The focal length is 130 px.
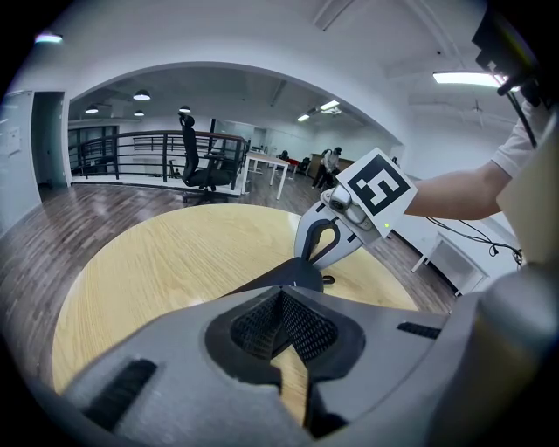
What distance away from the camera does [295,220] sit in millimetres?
377

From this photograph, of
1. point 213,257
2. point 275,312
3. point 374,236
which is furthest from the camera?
point 213,257

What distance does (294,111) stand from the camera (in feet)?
15.432

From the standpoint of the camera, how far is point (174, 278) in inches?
5.37

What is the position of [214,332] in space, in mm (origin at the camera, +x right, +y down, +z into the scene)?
(-30, 51, 47)

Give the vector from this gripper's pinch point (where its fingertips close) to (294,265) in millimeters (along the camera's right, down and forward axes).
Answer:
(9, -4, 34)

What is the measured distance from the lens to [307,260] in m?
0.198

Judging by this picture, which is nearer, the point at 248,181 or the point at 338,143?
the point at 248,181

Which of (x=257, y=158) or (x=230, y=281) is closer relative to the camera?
(x=230, y=281)

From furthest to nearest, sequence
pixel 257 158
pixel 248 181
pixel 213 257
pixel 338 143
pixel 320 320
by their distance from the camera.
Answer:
1. pixel 338 143
2. pixel 248 181
3. pixel 257 158
4. pixel 213 257
5. pixel 320 320

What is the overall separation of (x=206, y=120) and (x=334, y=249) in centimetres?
649.0

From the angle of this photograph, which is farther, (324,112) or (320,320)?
(324,112)

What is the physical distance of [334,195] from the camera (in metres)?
0.158

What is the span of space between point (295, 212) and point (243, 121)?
4886mm

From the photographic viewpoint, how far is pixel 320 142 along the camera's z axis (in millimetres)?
5515

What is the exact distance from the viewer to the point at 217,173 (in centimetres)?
151.1

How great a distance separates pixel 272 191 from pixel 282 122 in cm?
403.9

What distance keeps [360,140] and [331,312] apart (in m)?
5.176

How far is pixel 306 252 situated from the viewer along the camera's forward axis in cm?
19.6

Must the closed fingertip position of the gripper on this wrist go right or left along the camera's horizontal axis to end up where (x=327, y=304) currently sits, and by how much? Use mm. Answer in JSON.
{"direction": "right", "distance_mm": 23}

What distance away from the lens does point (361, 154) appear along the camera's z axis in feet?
11.801

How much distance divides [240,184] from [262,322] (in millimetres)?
2750

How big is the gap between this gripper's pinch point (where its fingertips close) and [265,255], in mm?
120

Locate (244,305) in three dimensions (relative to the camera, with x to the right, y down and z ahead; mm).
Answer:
(-22, 52, 74)

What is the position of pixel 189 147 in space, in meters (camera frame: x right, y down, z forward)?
(-1.007, -0.837, 1.207)

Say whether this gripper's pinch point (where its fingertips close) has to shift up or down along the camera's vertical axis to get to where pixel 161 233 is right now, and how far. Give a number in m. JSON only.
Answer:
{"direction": "up", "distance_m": 0.033}

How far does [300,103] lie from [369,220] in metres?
6.004
